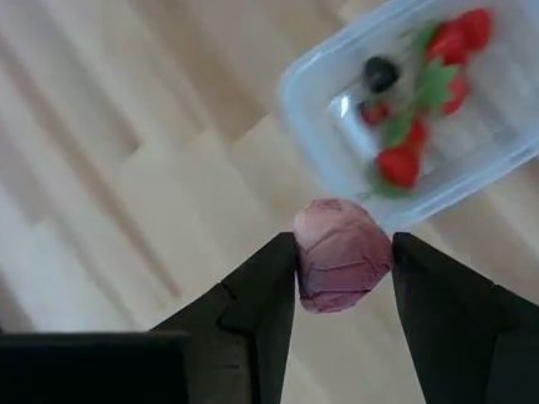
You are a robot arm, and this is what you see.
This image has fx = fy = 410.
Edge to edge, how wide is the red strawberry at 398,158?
It measures about 1.2 inches.
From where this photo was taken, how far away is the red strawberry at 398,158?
10.8 inches or so.
